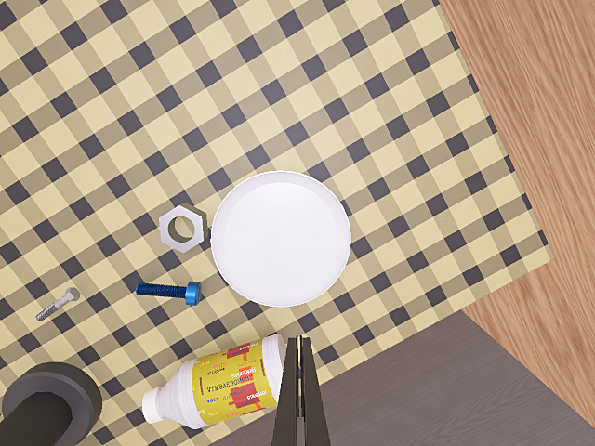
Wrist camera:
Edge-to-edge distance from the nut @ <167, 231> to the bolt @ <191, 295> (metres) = 0.031 m
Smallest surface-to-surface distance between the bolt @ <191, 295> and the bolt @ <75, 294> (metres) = 0.059 m
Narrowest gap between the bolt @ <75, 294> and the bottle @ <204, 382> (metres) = 0.111 m
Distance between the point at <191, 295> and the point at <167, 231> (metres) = 0.063 m
